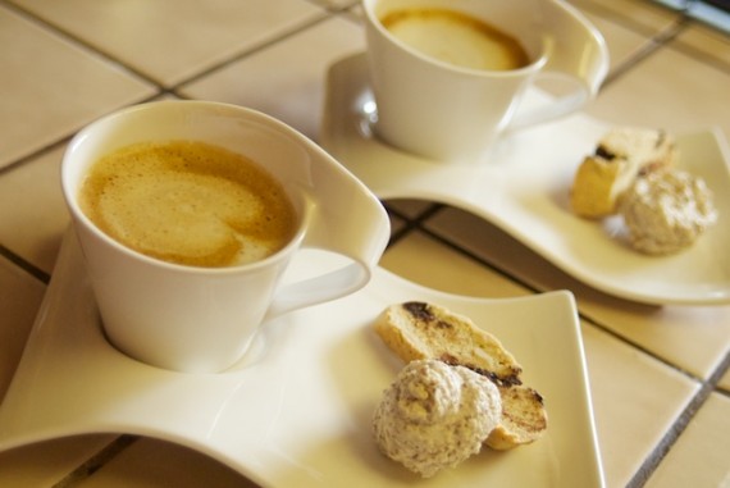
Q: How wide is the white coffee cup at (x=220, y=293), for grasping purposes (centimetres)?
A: 8.2
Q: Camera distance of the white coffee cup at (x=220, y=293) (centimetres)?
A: 47.3
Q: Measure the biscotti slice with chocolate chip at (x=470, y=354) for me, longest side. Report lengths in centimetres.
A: 7.0
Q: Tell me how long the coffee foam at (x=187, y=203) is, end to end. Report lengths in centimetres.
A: 7.2
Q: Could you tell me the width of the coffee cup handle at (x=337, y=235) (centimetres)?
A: 2.6
